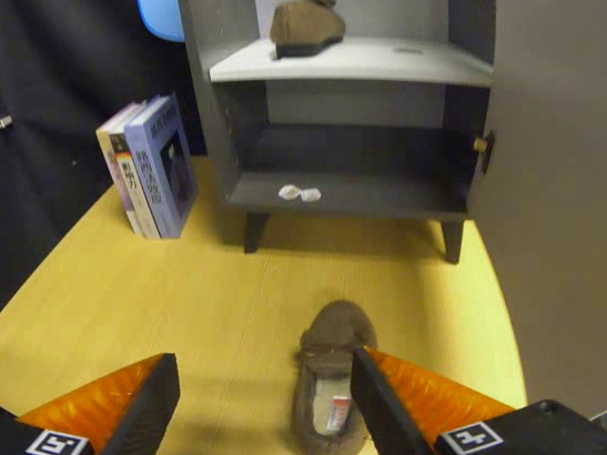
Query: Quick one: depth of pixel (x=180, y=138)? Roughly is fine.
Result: I'd say 65 cm.
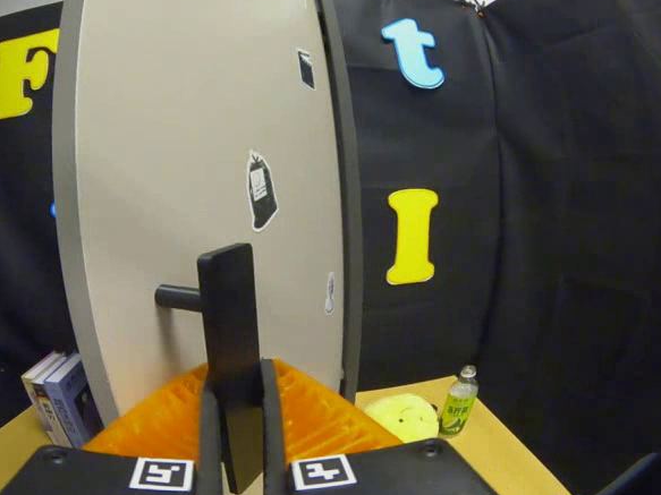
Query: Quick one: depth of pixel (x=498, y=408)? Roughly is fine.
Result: I'd say 87 cm.
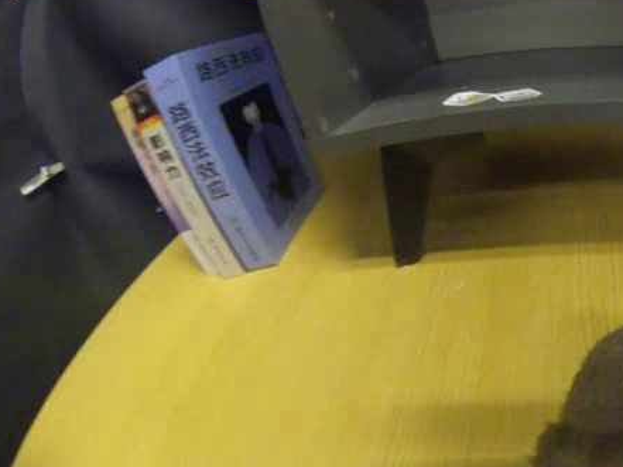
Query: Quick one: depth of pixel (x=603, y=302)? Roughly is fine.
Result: I'd say 22 cm.
